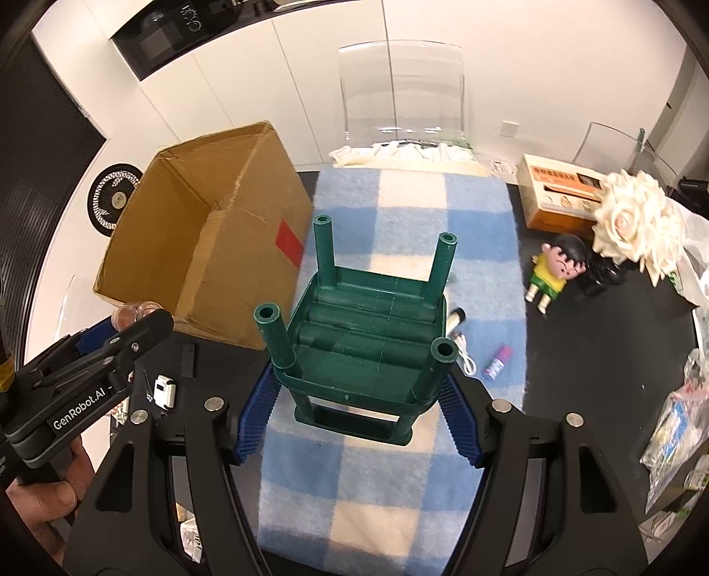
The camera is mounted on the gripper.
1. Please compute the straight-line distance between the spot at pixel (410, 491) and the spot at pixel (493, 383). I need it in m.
0.201m
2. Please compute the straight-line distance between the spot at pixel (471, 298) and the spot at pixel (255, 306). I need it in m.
0.314m
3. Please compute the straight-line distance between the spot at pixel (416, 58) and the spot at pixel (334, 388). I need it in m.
1.012m
